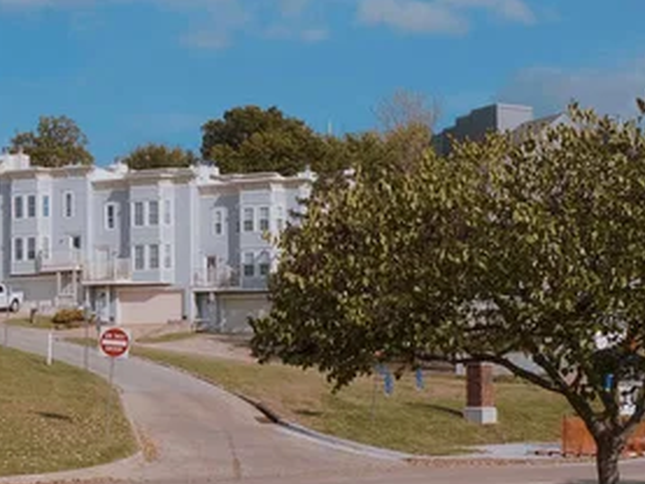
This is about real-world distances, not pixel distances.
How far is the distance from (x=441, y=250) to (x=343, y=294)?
1.06 metres

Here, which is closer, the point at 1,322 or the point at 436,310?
the point at 436,310

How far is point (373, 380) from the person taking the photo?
46410 millimetres

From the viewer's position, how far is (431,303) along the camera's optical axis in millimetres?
12624

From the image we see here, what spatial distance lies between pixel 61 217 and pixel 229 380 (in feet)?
122

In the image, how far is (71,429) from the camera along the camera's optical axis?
98.7 ft

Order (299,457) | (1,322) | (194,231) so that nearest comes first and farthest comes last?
(299,457) → (1,322) → (194,231)

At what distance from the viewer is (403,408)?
1628 inches

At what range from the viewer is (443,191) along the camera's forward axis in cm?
1253

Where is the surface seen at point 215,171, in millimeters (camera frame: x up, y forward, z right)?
(4545, 79577, -6860)

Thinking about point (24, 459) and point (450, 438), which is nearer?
point (24, 459)

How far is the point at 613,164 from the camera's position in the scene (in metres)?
12.7

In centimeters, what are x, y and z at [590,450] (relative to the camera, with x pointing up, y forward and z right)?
(-609, 3686, 778)

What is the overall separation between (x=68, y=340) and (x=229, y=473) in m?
28.1

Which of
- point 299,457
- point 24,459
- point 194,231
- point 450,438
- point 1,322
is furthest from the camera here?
point 194,231

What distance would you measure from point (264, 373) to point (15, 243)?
117 ft

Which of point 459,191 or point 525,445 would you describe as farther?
point 525,445

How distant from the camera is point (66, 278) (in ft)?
246

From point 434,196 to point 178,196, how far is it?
64716mm

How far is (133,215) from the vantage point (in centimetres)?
7598

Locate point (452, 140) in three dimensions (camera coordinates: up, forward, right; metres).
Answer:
(1.08, 13.54, 1.39)

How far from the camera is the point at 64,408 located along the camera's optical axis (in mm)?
33183

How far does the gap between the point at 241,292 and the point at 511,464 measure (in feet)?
135
